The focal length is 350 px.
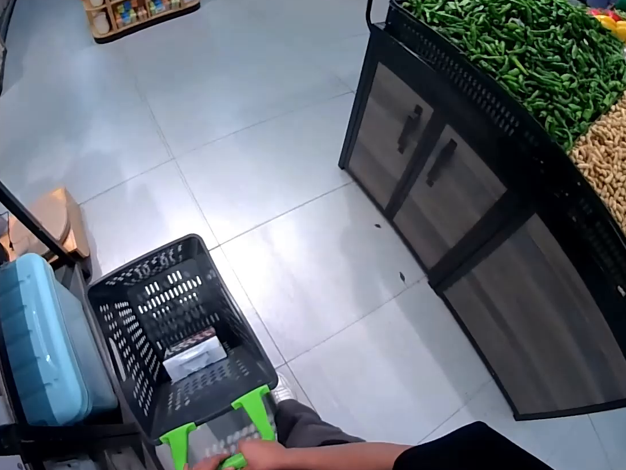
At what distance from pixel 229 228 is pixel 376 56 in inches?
39.60

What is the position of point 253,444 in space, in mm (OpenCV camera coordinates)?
(-103, 378, 551)

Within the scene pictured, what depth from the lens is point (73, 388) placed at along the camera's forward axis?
0.73 metres

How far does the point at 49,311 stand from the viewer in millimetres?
814

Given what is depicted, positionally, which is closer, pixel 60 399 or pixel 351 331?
pixel 60 399

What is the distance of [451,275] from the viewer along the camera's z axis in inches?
57.26

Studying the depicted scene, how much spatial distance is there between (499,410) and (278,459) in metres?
1.36

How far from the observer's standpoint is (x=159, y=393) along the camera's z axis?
967 mm

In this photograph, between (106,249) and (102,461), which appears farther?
(106,249)

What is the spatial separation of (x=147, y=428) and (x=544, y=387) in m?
1.48

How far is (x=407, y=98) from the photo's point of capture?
1198 millimetres

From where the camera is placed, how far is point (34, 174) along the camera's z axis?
70.58 inches

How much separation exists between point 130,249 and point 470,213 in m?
1.53

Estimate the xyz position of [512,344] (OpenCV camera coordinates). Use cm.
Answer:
(84.1, 44.4, 125.1)

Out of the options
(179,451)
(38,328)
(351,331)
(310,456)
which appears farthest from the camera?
(351,331)

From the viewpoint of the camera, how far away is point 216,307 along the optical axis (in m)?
1.33

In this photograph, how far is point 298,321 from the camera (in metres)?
1.46

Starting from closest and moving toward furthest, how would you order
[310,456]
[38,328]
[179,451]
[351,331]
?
[310,456]
[179,451]
[38,328]
[351,331]

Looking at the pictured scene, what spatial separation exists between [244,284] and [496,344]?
115.2 cm

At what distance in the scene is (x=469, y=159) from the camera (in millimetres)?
1087

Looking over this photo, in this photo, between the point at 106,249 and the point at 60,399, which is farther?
the point at 106,249

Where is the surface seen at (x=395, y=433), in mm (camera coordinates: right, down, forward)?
(369, 847, 1316)

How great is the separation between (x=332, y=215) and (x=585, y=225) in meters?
1.19
